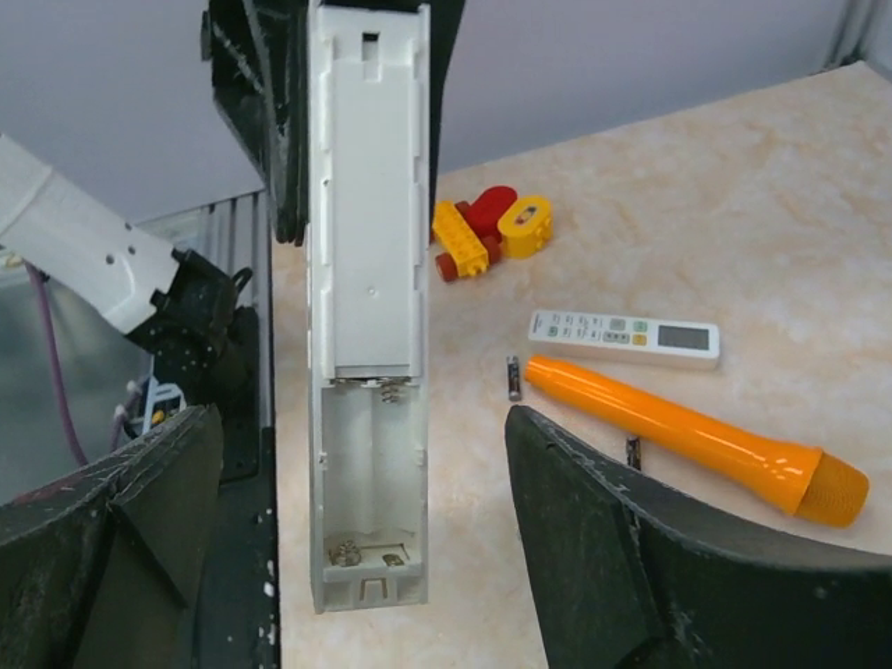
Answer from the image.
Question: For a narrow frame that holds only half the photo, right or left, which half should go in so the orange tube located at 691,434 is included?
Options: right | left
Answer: right

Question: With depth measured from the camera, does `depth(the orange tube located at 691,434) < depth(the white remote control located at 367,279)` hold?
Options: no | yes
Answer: no

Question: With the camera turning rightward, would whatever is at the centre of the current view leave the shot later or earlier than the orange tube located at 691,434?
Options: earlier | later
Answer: earlier

